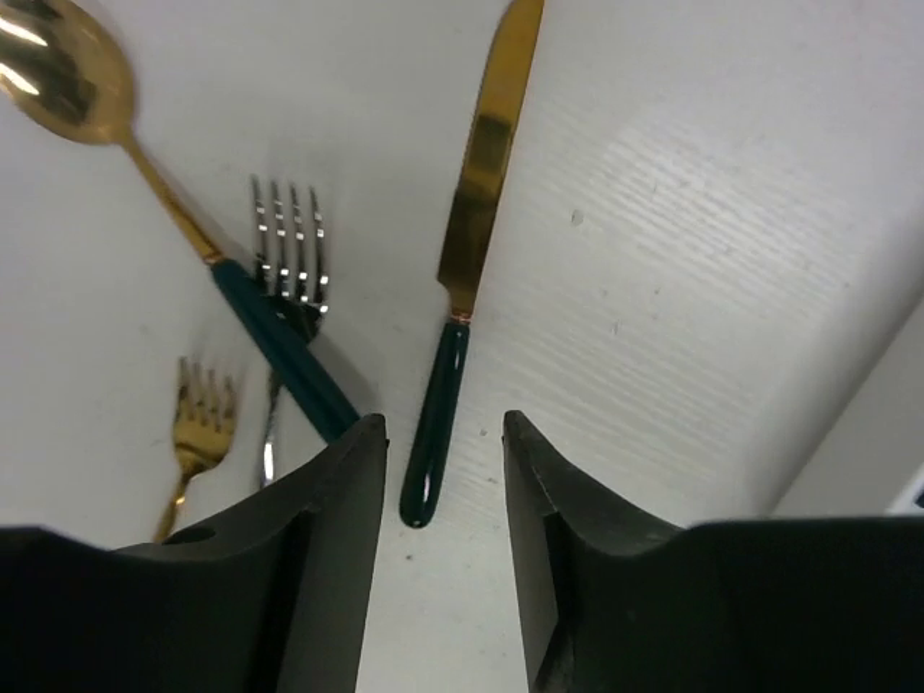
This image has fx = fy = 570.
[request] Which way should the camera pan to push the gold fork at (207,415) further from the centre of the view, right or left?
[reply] right
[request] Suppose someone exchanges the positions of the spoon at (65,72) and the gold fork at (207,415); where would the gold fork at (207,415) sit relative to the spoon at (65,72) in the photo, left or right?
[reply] left
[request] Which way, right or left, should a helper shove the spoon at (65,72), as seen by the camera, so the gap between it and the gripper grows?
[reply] left
